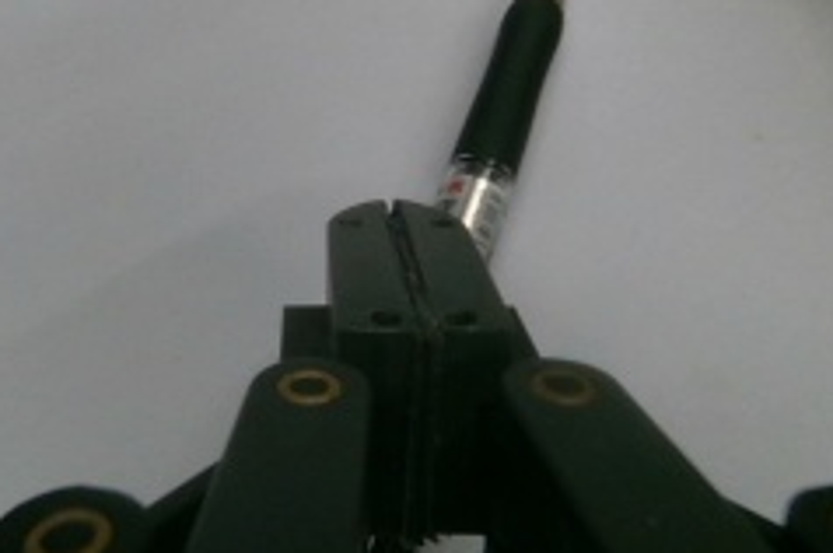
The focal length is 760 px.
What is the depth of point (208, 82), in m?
0.144
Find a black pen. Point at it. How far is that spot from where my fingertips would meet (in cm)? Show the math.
Where the fingertips would meet: at (373, 274), depth ≈ 11.4 cm
Black pen: at (474, 194), depth ≈ 12.5 cm
Ahead = object depth − fingertip depth = 12.5 − 11.4 = 1.1 cm
Right of the fingertips ≈ 1.7 cm
Down from the fingertips ≈ -1.2 cm
Distance = √(ahead² + right² + down²) = √(1.1² + 1.7² + (-1.2)²) = 2.4 cm
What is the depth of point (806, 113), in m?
0.144
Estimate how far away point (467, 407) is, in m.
0.076
